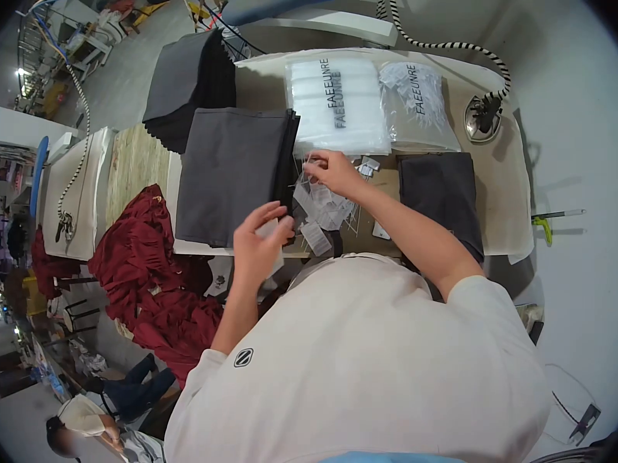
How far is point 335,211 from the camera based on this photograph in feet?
2.304

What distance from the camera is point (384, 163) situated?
70.0cm

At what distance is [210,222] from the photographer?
528 millimetres

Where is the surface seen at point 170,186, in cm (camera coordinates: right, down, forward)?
(-54.7, -18.3, 82.6)

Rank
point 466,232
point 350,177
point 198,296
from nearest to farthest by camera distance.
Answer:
point 350,177
point 466,232
point 198,296

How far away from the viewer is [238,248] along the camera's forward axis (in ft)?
1.221

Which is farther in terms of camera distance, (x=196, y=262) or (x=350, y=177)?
(x=196, y=262)

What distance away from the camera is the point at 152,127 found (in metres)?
0.619

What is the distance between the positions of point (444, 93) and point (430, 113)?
0.156 metres

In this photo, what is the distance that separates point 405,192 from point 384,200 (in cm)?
27.5

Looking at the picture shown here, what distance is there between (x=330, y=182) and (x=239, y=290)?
10.11 inches

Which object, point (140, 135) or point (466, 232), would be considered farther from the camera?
point (140, 135)

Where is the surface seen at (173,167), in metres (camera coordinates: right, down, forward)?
(-0.534, -0.255, 0.813)

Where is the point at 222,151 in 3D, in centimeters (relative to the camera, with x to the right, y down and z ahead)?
(-19.3, -18.0, 48.9)

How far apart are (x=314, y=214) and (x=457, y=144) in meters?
0.504

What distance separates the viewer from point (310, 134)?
2.356 ft

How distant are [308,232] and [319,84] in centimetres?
51.2

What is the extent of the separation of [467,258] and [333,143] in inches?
19.47

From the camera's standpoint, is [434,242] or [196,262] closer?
[434,242]

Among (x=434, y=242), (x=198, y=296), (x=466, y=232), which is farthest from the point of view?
(x=198, y=296)

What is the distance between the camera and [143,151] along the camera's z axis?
3.031ft

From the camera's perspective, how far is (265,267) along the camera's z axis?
0.371m

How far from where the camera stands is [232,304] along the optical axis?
1.221 feet
